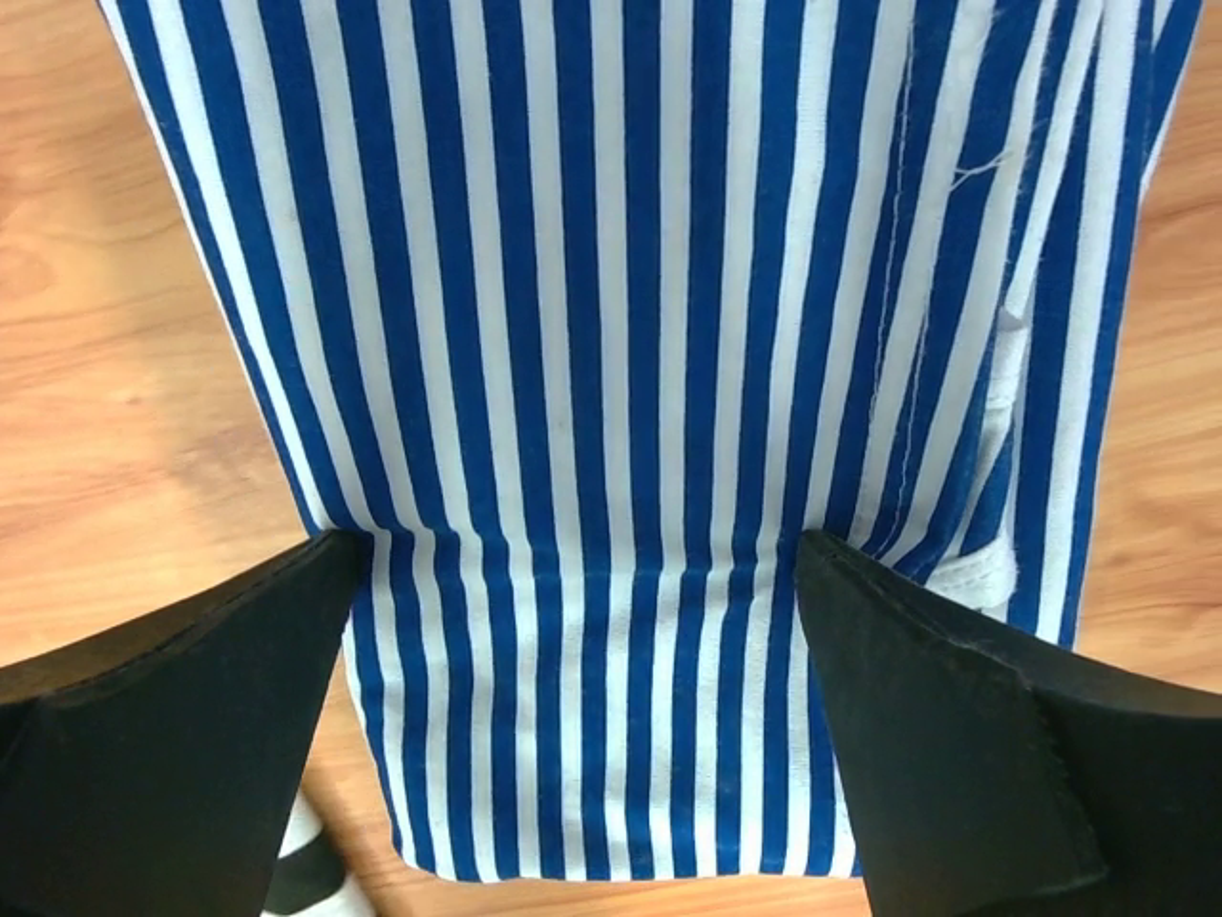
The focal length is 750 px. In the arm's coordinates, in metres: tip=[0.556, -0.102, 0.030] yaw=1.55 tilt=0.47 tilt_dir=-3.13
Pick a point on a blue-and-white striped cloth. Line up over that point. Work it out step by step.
Blue-and-white striped cloth: pixel (631, 381)
Where the gripper would land: (573, 551)
Gap right in the picture ~ 0.010 m
Gap up in the picture ~ 0.037 m
Picture right, in the arm's axes = (cos(yaw), sin(yaw)) = (cos(1.55), sin(1.55)) = (0.021, 1.000)
Picture up, in the arm's axes = (-sin(yaw), cos(yaw)) = (-1.000, 0.021)
Move = gap right * picture right + gap up * picture up = 0.010 * (0.021, 1.000) + 0.037 * (-1.000, 0.021) = (-0.037, 0.011) m
New position = tip + move = (0.556, -0.102) + (-0.037, 0.011) = (0.519, -0.091) m
Length of the move = sqrt((-0.037)**2 + 0.011**2) = 0.039 m
Lined up to begin with (within 0.02 m)? 0.039 >= 0.02, so no
